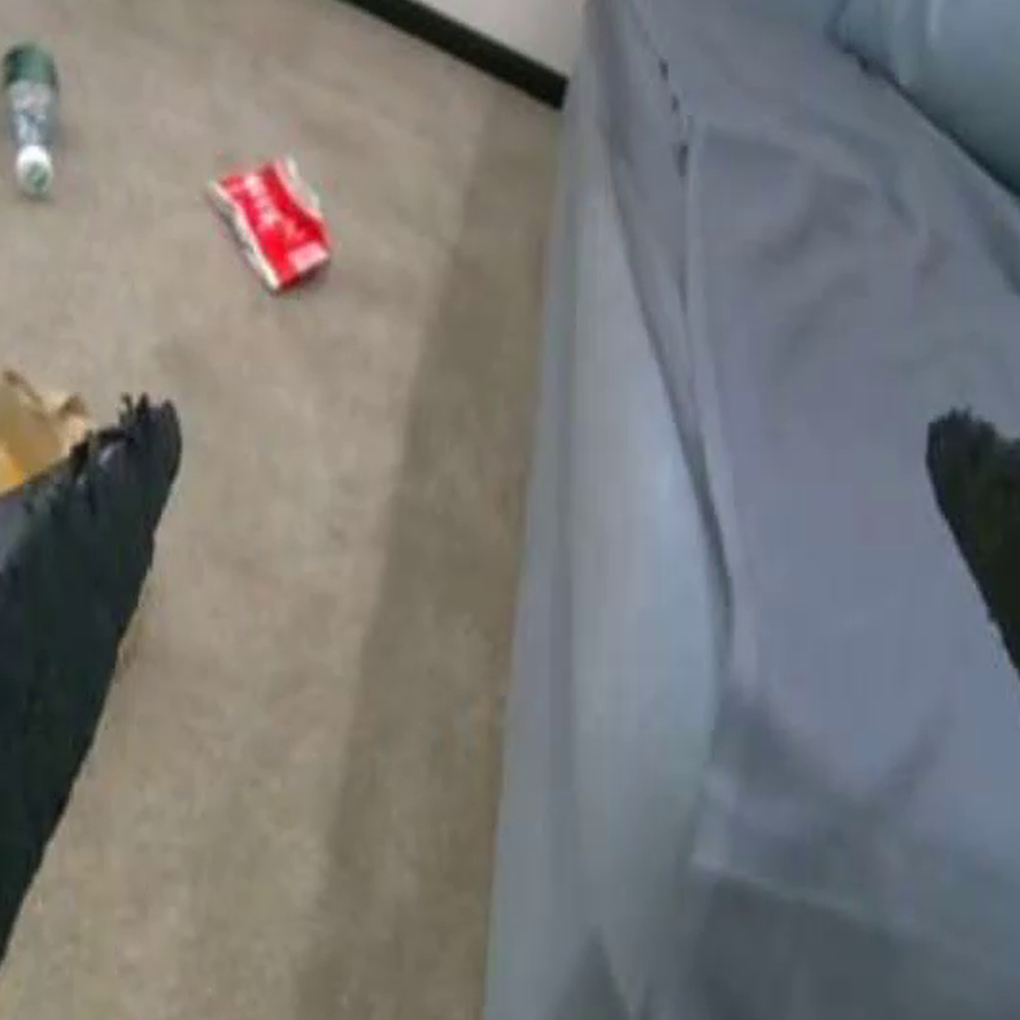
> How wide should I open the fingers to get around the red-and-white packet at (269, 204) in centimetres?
8.9 cm.
